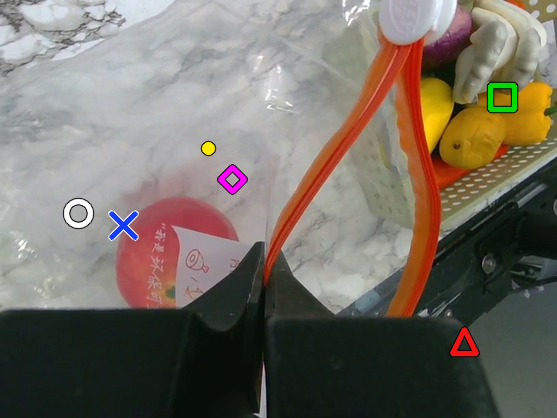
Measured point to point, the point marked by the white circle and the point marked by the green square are 0.449 meters apart.
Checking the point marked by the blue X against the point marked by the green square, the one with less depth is the point marked by the blue X.
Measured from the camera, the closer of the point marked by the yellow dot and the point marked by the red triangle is the point marked by the red triangle.
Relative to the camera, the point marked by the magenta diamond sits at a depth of 0.327 meters.
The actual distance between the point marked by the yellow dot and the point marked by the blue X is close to 0.101 meters.
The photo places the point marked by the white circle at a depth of 0.277 meters.
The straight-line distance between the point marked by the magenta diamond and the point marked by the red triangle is 0.305 meters.
